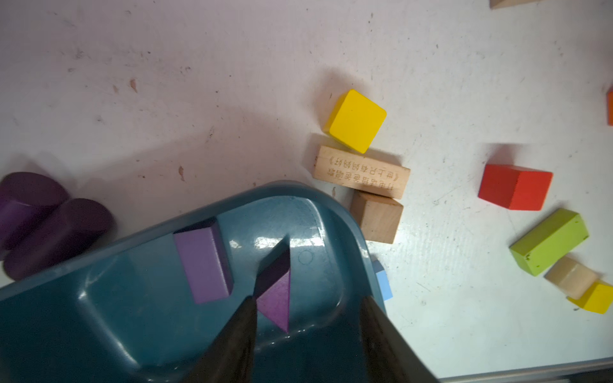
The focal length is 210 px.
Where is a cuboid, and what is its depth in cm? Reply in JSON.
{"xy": [202, 266], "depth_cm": 16.9}
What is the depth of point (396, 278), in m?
0.208
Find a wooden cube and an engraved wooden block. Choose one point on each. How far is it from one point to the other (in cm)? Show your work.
Wooden cube: at (376, 217), depth ≈ 15.8 cm
Engraved wooden block: at (361, 173), depth ≈ 16.4 cm
Offset in the image plane ≈ 3.2 cm
Depth offset = 16.4 − 15.8 = 0.6 cm
Distance = √(offset in the image plane² + depth offset²) = √(3.2² + 0.6²) = 3.3 cm
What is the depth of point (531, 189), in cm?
16.5
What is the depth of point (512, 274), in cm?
22.0
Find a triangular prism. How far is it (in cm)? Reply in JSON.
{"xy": [275, 298], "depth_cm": 16.8}
